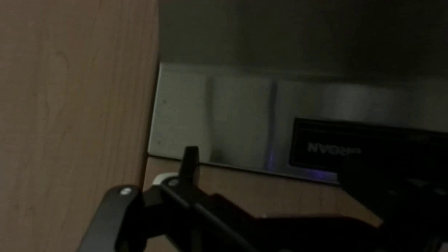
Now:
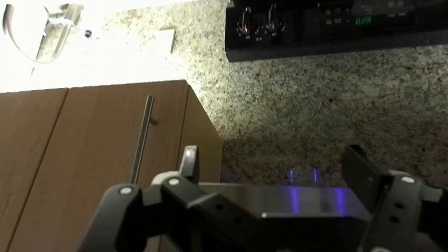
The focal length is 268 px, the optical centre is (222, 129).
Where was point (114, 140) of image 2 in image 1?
out of view
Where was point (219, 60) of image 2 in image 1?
out of view
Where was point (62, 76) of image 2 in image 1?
out of view
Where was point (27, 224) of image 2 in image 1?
out of view
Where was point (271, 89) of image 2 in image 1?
out of view
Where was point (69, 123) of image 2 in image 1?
out of view
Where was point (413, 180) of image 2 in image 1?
on the gripper
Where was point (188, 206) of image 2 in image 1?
on the gripper
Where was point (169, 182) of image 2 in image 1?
on the gripper
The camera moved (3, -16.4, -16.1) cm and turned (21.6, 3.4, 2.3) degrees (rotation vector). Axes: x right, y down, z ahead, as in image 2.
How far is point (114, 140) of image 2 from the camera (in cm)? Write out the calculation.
Match in image 1: out of view, so can't triangulate
Estimated depth ≈ 47.5 cm
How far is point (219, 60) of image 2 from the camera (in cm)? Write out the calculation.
Match in image 1: out of view, so can't triangulate
Estimated depth ≈ 84.5 cm
